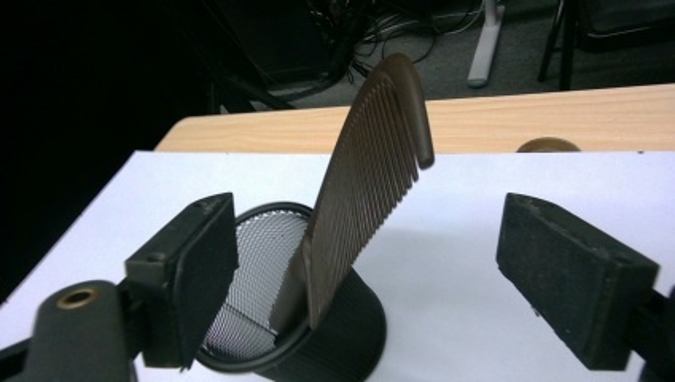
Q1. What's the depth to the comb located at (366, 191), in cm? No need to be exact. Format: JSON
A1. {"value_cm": 10}

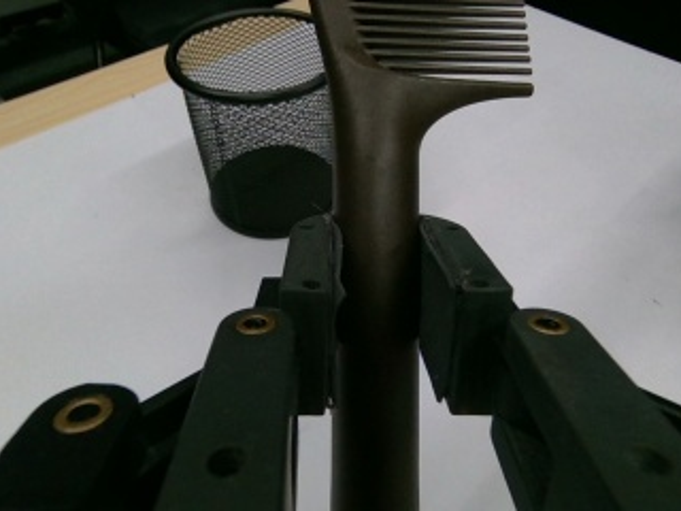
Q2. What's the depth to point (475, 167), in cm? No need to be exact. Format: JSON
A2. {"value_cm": 32}

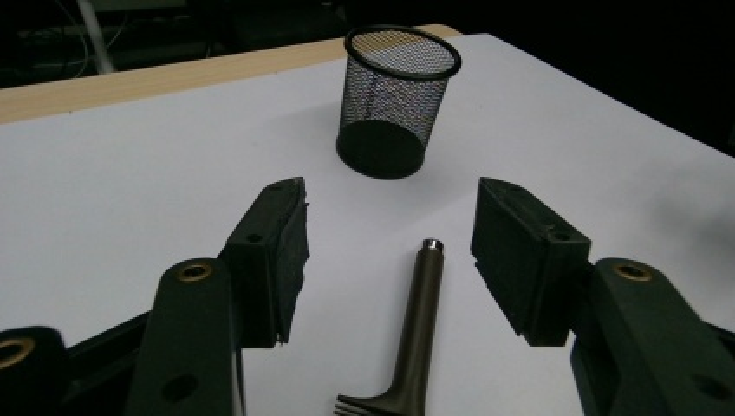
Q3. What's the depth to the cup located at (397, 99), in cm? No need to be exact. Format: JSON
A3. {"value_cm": 28}

